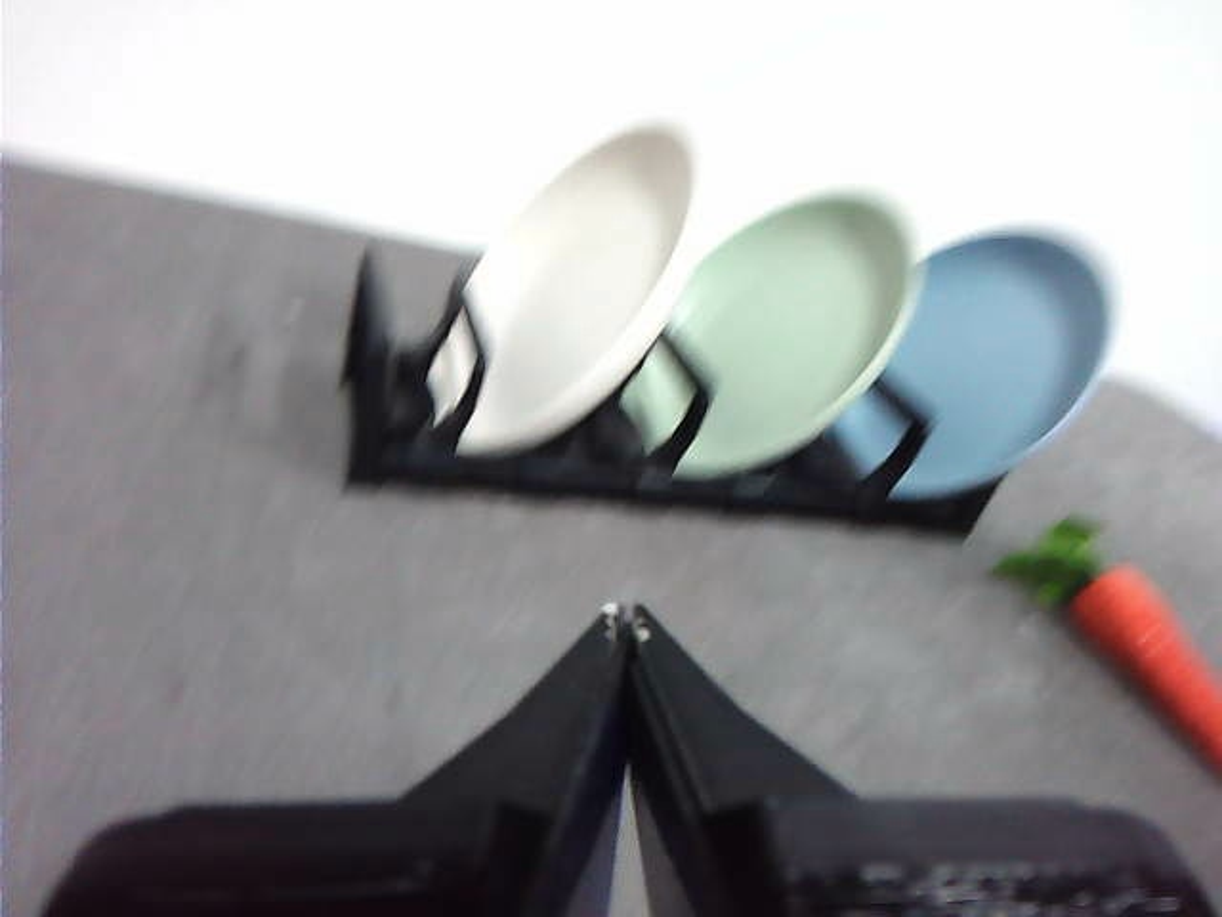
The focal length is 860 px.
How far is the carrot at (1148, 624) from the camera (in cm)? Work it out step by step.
True span ≈ 4.5 cm
Edges: (1115, 662), (1167, 604)
Span in the image = √((1167 − 1115)² + (662 − 604)²) = 78 px
Depth = focal length × true span ÷ span in the image = 860 × 4.5 ÷ 78 = 49.6 cm
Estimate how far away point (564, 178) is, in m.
0.521
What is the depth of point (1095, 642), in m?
0.515
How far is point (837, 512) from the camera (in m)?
0.541
